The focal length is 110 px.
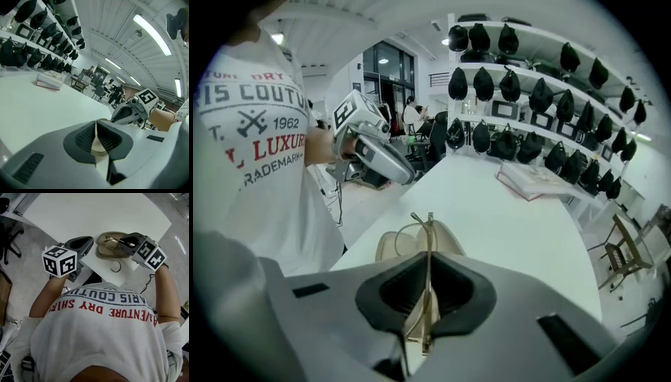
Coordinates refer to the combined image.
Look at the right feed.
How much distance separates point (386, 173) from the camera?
160mm

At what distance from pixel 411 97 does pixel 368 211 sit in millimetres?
2216

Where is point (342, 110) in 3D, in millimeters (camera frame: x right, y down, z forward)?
(-162, -153, 142)

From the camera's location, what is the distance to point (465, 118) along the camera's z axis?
78.6 cm

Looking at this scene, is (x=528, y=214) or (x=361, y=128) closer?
(x=361, y=128)

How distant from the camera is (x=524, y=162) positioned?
2.450ft

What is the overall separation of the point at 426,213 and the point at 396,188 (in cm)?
161.4

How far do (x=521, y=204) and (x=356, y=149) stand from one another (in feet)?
1.492

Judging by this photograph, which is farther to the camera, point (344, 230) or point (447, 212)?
point (344, 230)

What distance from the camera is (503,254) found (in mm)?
192

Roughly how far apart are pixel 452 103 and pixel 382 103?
13.464 feet

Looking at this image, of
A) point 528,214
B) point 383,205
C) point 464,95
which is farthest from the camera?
point 383,205

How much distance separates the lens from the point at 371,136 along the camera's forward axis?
16.7 centimetres

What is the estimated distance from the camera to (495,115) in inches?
30.97

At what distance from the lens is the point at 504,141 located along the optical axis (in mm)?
727

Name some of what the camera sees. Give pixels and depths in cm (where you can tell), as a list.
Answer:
- case [389,245]
- book [529,183]: 29.2 cm

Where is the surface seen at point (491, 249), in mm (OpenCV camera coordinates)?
(121, 113, 203)

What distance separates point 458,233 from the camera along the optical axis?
0.238 meters
